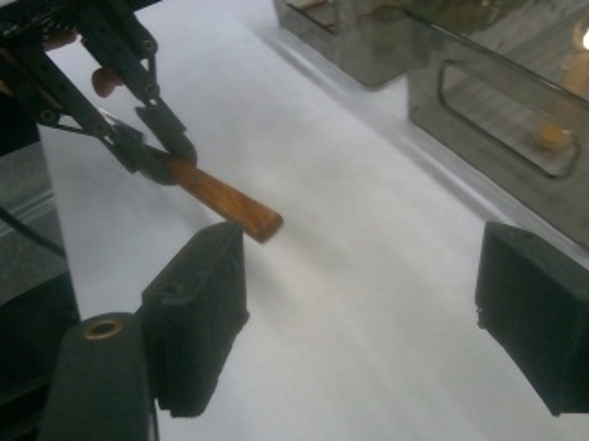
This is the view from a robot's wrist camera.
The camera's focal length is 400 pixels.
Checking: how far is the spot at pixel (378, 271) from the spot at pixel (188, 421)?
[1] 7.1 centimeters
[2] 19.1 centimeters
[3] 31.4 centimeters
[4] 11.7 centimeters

[4]

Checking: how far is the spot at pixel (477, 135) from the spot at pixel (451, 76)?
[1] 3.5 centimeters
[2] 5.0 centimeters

[1]

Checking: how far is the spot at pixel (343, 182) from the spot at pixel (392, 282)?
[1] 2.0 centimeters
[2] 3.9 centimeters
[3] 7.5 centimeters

[3]

